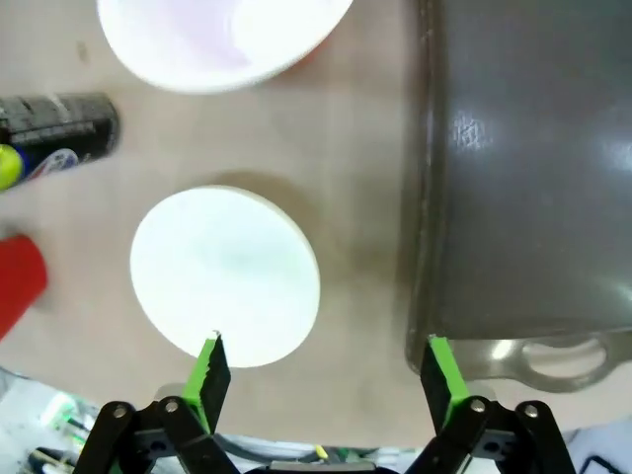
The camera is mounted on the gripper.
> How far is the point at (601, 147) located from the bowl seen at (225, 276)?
0.256 meters
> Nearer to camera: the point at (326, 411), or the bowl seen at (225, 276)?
the bowl seen at (225, 276)
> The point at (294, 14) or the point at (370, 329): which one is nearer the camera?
the point at (294, 14)
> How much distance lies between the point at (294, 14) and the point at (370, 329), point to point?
0.214 meters
